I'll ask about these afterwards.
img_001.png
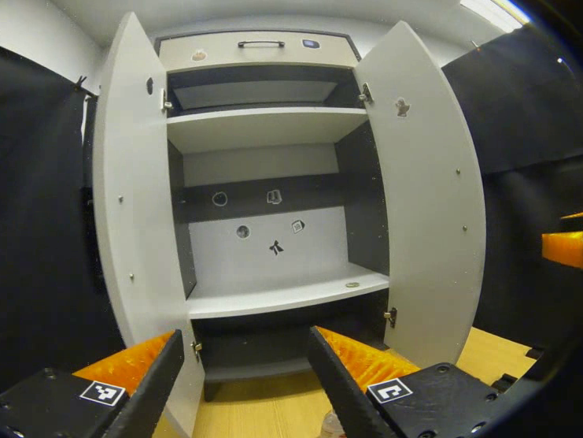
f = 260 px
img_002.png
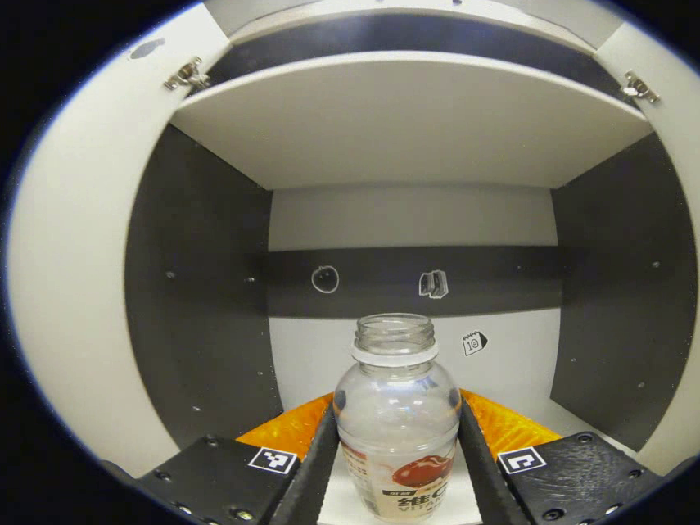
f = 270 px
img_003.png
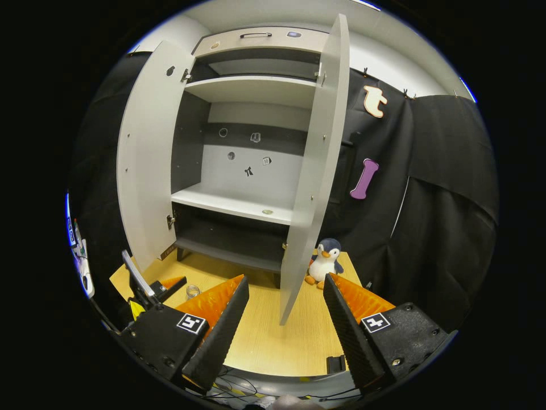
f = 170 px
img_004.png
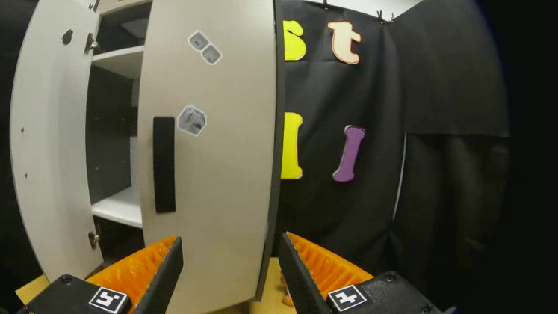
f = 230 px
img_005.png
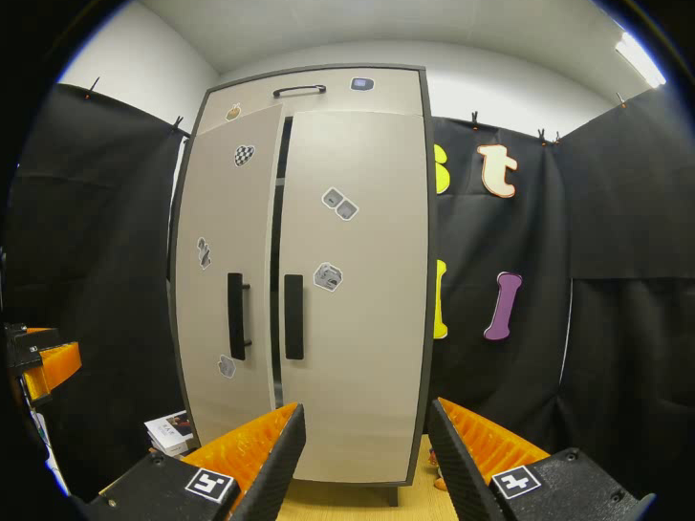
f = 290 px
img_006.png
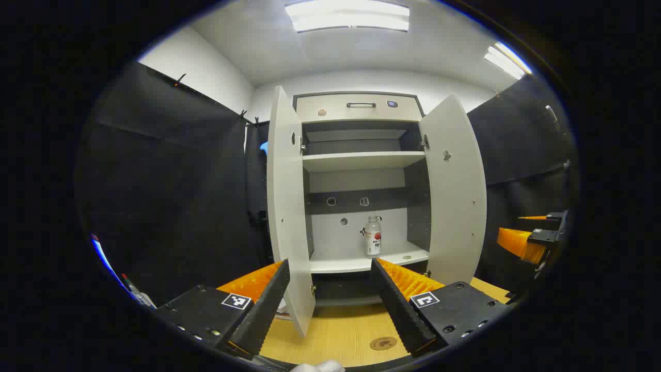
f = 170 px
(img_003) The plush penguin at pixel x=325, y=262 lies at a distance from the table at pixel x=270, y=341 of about 16.1in.
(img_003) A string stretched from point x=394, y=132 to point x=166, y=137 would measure 49.5in.
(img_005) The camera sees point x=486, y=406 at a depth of 36.4in.
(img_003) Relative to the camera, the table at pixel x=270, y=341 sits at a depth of 13.8in.
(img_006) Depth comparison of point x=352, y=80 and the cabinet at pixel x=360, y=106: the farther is point x=352, y=80.
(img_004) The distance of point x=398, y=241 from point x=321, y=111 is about 34.6in.
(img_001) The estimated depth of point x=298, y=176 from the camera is 29.6in.
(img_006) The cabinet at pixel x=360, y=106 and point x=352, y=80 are 59.7in apart.
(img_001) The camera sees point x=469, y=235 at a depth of 12.4in.
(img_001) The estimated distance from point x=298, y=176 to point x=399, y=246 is 15.0in.
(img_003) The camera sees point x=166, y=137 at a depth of 17.9in.
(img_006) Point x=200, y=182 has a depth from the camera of 27.0in.
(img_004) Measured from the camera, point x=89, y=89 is 16.3in away.
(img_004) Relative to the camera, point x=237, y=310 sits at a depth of 19.9in.
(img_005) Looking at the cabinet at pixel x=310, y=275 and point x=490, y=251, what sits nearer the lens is the cabinet at pixel x=310, y=275.
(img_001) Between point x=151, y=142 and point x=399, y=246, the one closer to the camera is point x=151, y=142.
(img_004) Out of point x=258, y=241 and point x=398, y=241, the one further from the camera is point x=398, y=241.
